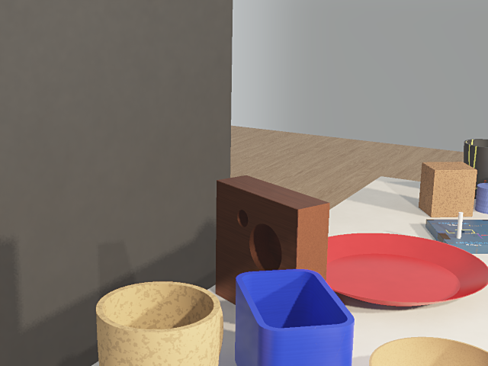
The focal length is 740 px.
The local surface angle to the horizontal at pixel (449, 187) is 90 deg.
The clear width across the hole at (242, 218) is 1.9 cm.
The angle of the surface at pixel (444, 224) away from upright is 90 deg.
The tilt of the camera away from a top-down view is 75 deg.
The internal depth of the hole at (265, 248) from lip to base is 2.7 cm.
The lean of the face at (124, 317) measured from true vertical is 1 deg.
